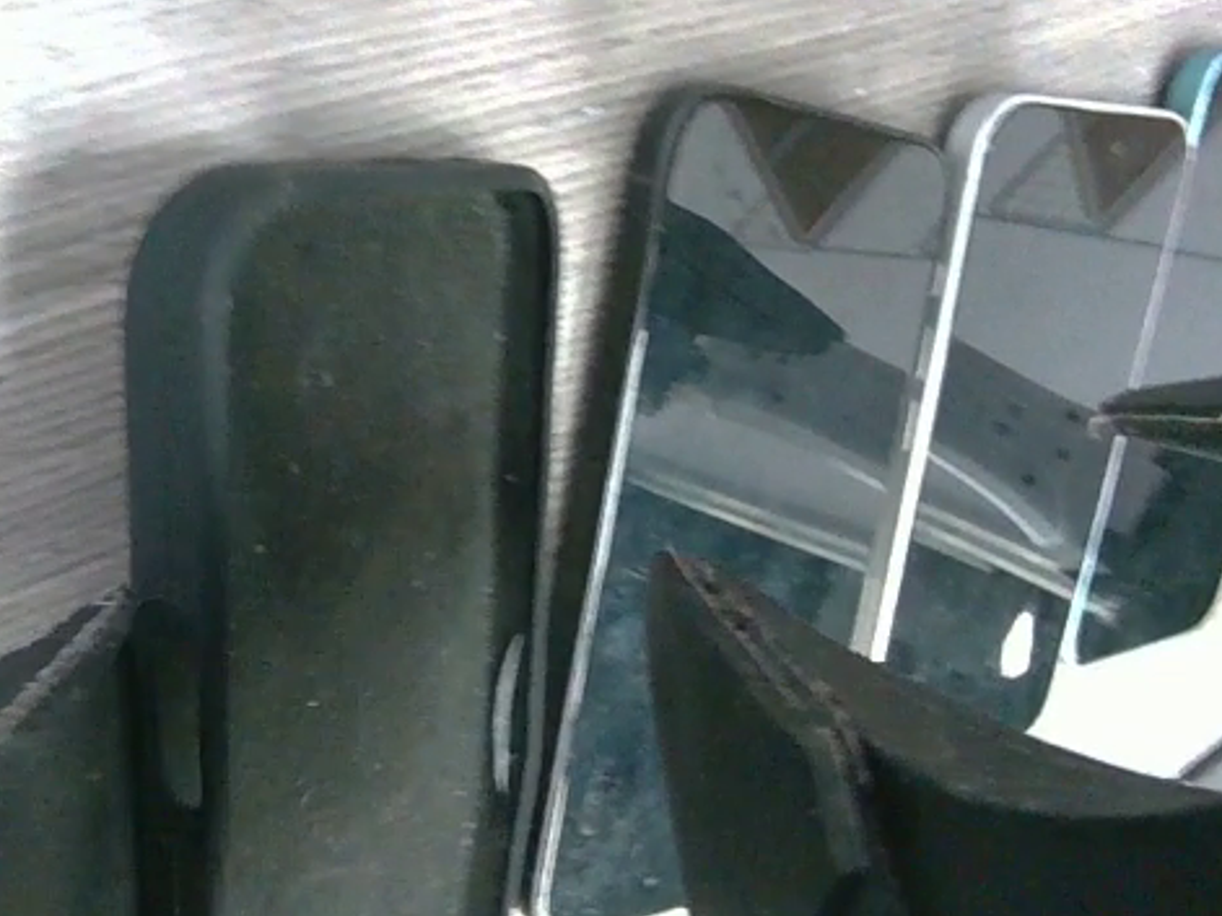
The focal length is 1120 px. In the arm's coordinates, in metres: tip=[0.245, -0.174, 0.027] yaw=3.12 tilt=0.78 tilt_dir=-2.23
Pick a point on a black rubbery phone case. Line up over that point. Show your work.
Black rubbery phone case: at (341, 284)
Spot straight below the gripper: (412, 559)
Gap right in the picture ≈ -0.011 m
Gap up in the picture ≈ 0.039 m
Picture right, in the arm's axes = (cos(yaw), sin(yaw)) = (cos(3.12), sin(3.12)) = (-1.000, 0.022)
Picture up, in the arm's axes = (-sin(yaw), cos(yaw)) = (-0.022, -1.000)
Move = gap right · picture right + gap up · picture up = -0.011 · (-1.000, 0.022) + 0.039 · (-0.022, -1.000) = (0.010, -0.039) m
New position = tip + move = (0.245, -0.174) + (0.010, -0.039) = (0.255, -0.213) m
Distance to move = √(0.010² + (-0.039)²) = 0.040 m
Lined up to begin with (within 0.02 m)? 0.040 ≥ 0.02, so no
